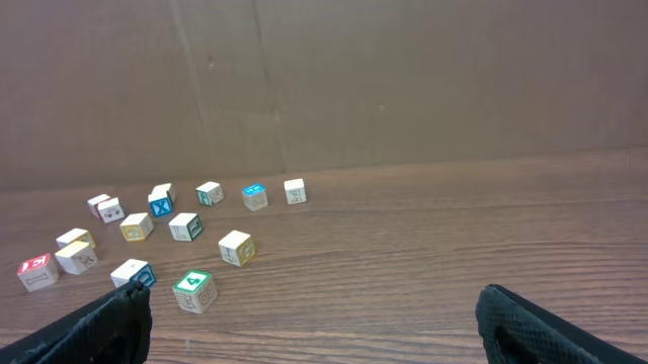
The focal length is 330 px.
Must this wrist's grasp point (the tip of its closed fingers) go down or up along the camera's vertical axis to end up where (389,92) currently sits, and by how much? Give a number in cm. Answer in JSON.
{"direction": "up", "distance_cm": 18.8}

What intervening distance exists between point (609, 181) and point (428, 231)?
0.966ft

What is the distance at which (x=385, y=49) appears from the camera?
0.54 meters

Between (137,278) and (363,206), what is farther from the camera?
(363,206)

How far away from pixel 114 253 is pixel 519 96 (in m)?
0.68

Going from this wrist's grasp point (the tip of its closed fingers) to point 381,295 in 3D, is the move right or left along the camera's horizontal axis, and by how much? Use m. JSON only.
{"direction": "right", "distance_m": 0.062}

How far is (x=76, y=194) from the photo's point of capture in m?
0.69

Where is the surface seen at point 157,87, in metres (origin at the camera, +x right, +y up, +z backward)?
(-0.308, 0.176, -0.616)

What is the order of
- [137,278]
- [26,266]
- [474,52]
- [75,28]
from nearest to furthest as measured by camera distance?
[137,278], [26,266], [474,52], [75,28]

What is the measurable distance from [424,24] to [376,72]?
0.10 meters

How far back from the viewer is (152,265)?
1.412 feet

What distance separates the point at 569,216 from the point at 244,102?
53.1 cm

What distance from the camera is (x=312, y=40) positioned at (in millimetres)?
548

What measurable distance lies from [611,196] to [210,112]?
0.65 m

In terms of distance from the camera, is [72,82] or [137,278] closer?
[137,278]

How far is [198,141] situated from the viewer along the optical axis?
65.3 cm

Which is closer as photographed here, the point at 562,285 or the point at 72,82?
the point at 562,285

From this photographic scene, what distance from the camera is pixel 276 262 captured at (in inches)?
15.91

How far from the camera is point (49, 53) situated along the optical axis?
2.028 feet

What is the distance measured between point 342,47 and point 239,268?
386mm

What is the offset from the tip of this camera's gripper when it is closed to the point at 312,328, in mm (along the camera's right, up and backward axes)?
(-8, -105, -215)

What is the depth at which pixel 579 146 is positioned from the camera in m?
0.57

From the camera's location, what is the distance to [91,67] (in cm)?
61.7

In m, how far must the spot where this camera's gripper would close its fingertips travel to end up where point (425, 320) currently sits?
0.25

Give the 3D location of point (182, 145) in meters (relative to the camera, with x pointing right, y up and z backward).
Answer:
(-0.278, 0.072, -0.661)

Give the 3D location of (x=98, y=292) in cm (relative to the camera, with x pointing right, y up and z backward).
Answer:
(-26.9, -13.6, -39.3)

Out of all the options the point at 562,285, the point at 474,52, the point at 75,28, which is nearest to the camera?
the point at 562,285
